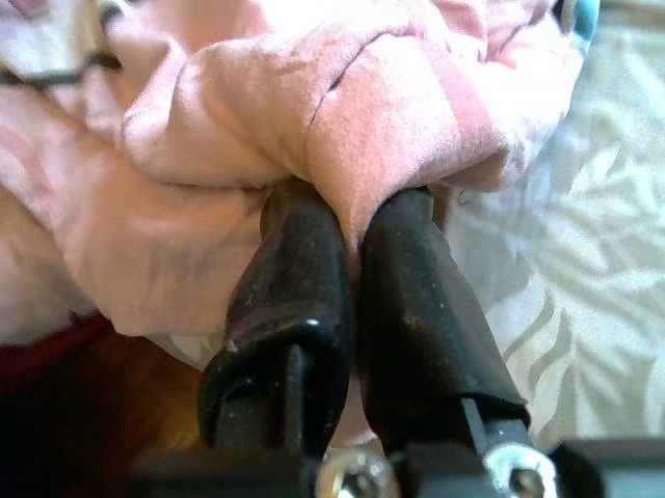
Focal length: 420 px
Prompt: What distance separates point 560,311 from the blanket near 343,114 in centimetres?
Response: Best guess: 19.5 cm.

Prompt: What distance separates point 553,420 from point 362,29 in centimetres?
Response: Best guess: 20.4 cm.

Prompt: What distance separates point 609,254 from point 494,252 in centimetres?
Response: Best guess: 6.5 cm.

